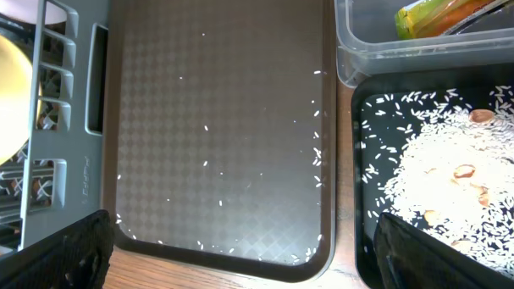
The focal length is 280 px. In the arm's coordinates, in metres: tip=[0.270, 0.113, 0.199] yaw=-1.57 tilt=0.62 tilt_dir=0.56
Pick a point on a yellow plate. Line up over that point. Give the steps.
Yellow plate: at (1, 63)
Spot straight below the gripper: (311, 184)
Error right in the image ~ -0.350 m
Error up in the image ~ 0.138 m
Image right, in the arm's axes = (cos(yaw), sin(yaw)) = (cos(-1.57), sin(-1.57)) = (0.001, -1.000)
Image up, in the arm's axes = (-sin(yaw), cos(yaw)) = (1.000, 0.001)
Move = error right * image right + error up * image up = -0.350 * (0.001, -1.000) + 0.138 * (1.000, 0.001) = (0.138, 0.350) m
Target = tip + move = (0.270, 0.113) + (0.138, 0.350) = (0.408, 0.463) m
Length of the move = sqrt(0.138**2 + 0.350**2) = 0.376 m
Lined up to begin with (within 0.02 m)? 0.376 >= 0.02, so no
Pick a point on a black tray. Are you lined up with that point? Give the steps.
Black tray: at (475, 80)
Spot straight below the gripper: (311, 184)
Error right in the image ~ 0.143 m
Error up in the image ~ 0.095 m
Image right, in the arm's axes = (cos(yaw), sin(yaw)) = (cos(-1.57), sin(-1.57)) = (0.001, -1.000)
Image up, in the arm's axes = (-sin(yaw), cos(yaw)) = (1.000, 0.001)
Move = error right * image right + error up * image up = 0.143 * (0.001, -1.000) + 0.095 * (1.000, 0.001) = (0.095, -0.143) m
Target = tip + move = (0.270, 0.113) + (0.095, -0.143) = (0.365, -0.030) m
Length of the move = sqrt(0.095**2 + (-0.143)**2) = 0.172 m
Lined up (within 0.02 m)? 0.172 >= 0.02, so no
